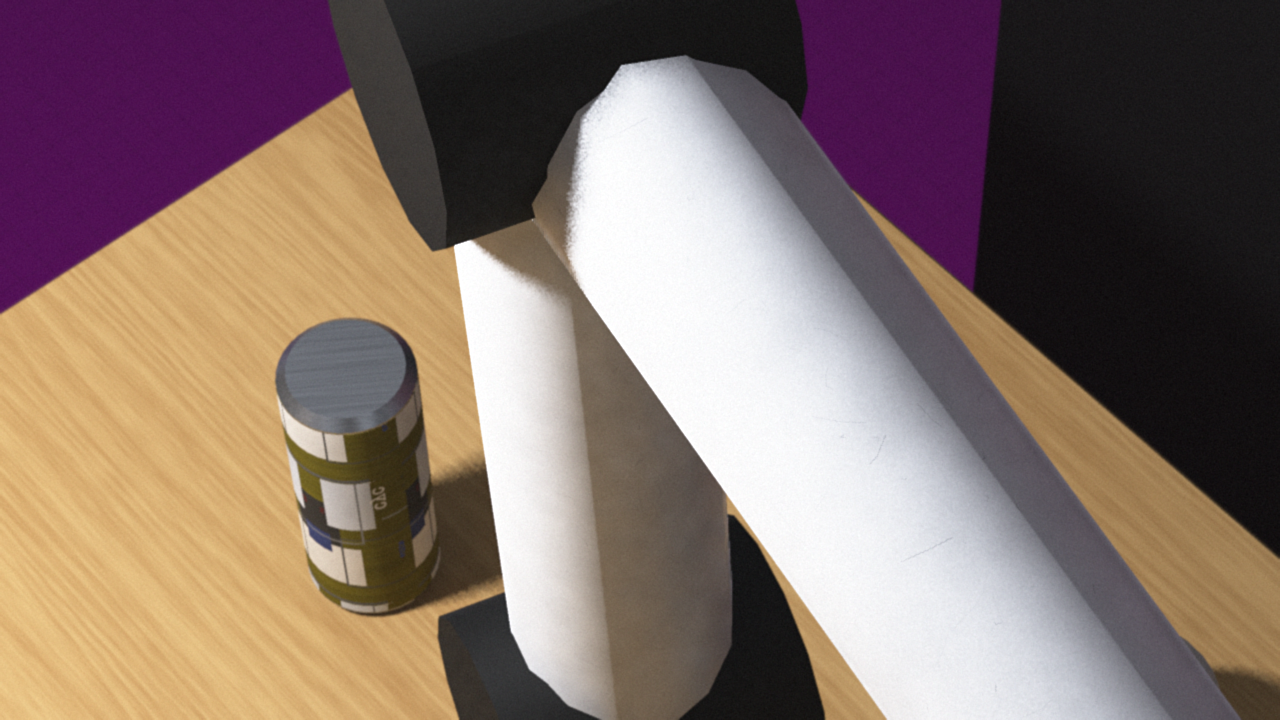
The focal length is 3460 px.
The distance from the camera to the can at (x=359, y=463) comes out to 1.29 metres.
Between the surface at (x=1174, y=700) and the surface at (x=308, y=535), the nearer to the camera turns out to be the surface at (x=1174, y=700).
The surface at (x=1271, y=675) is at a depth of 1.35 metres.
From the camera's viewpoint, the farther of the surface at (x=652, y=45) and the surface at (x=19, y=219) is the surface at (x=19, y=219).
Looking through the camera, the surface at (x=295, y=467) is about 1.31 metres away.
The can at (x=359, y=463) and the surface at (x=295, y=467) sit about 0.03 metres from each other.
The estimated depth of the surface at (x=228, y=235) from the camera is 1.49 metres.
